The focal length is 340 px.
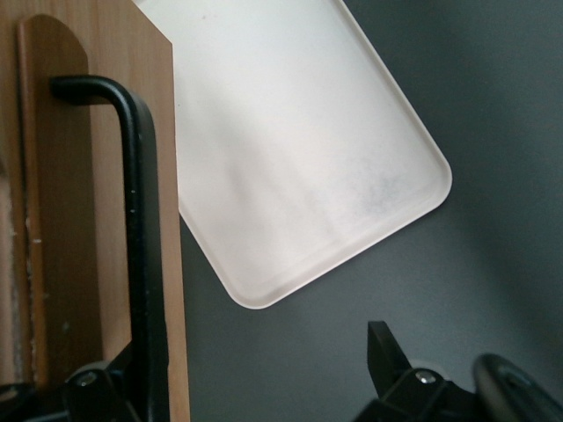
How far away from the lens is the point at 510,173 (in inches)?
13.34

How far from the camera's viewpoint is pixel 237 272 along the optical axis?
1.243 ft

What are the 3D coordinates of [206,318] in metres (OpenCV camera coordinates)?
(-0.091, 0.124, 0.388)

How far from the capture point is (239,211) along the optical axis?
37.6 centimetres

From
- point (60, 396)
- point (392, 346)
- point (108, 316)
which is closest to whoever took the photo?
point (60, 396)

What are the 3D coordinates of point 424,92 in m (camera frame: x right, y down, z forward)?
(0.142, -0.122, 0.346)

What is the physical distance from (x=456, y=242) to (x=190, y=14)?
0.379m

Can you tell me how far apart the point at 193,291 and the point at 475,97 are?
0.367m

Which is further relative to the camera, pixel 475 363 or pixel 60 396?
pixel 475 363

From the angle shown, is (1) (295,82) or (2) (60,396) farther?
(1) (295,82)

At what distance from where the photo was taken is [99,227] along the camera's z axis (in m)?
0.142

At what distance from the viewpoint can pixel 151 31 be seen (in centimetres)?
20.2

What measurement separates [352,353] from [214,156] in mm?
265

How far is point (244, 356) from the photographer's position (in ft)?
1.261

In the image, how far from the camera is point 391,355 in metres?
0.109

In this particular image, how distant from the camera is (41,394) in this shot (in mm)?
105

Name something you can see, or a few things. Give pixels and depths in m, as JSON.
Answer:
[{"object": "black handle", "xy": [141, 220], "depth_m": 0.113}]

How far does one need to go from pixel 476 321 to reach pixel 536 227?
113 millimetres
